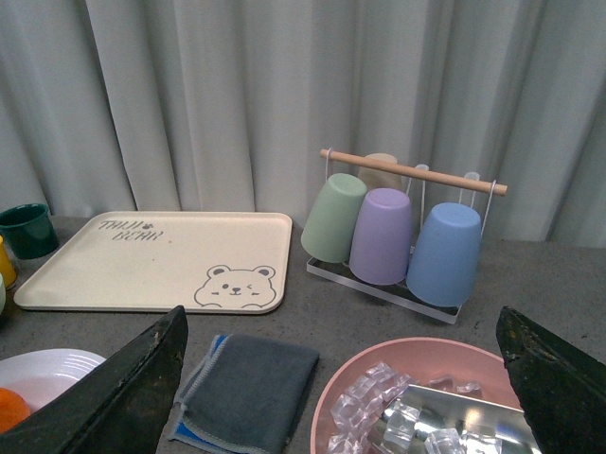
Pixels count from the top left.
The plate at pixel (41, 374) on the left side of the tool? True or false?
true

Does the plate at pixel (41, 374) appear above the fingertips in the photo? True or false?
false

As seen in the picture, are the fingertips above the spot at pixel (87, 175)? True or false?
false

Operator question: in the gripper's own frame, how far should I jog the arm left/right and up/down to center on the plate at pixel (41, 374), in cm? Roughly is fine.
left by 29, then down by 26

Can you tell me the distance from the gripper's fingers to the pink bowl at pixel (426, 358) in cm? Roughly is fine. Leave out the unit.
27

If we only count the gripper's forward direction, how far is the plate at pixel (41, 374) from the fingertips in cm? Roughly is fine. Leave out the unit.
19

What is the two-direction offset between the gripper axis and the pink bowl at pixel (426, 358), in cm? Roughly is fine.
right by 10, then down by 20

